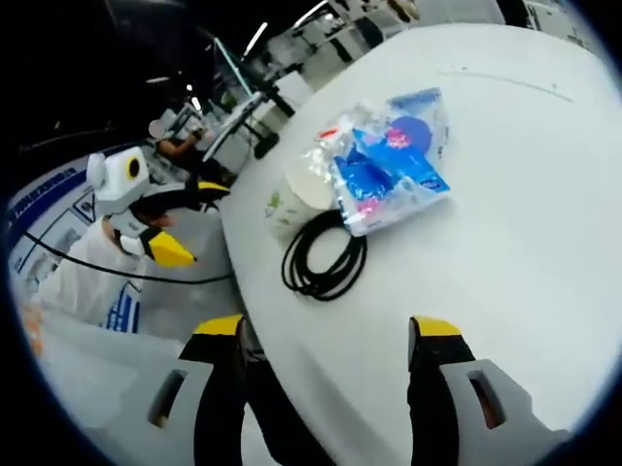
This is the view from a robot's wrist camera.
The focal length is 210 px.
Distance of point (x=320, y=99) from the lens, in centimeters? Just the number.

56.0

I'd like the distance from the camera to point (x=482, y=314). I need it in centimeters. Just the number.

11.2

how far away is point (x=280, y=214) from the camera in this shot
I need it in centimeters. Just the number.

24.5

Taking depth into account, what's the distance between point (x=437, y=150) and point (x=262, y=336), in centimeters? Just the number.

31.3

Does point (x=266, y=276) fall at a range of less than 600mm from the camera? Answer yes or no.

yes

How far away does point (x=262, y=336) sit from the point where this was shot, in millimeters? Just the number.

236

